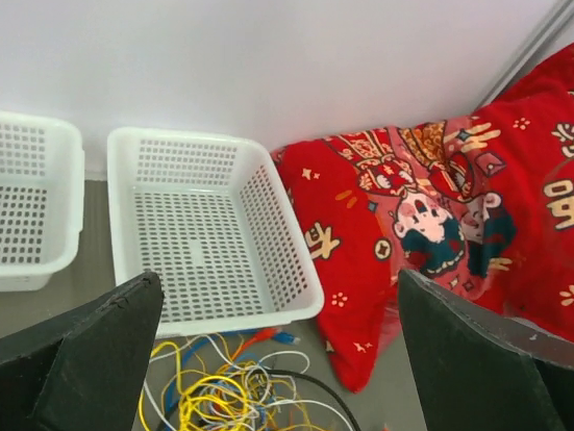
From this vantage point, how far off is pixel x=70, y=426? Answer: Around 3.3 inches.
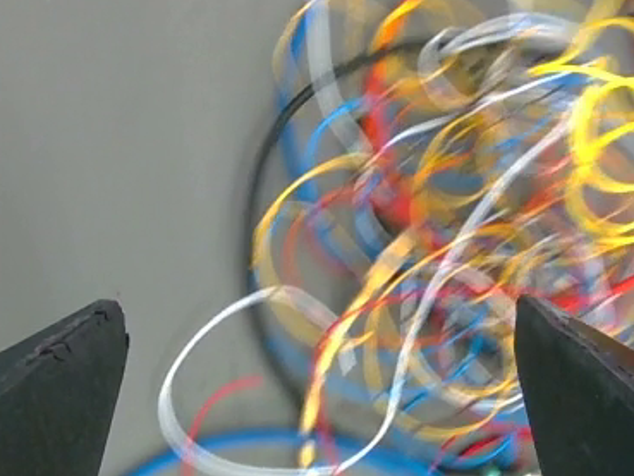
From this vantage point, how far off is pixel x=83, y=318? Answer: Around 5.1 inches.
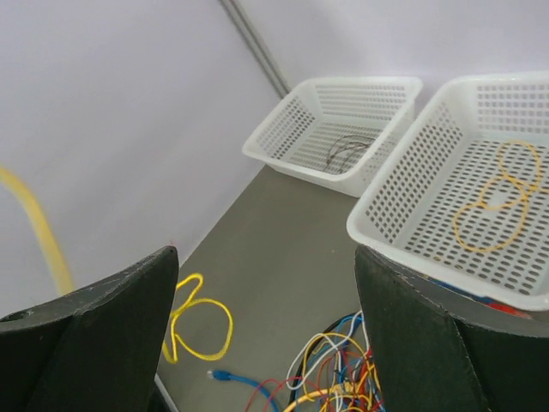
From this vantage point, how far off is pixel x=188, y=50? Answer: Around 30.4 inches.
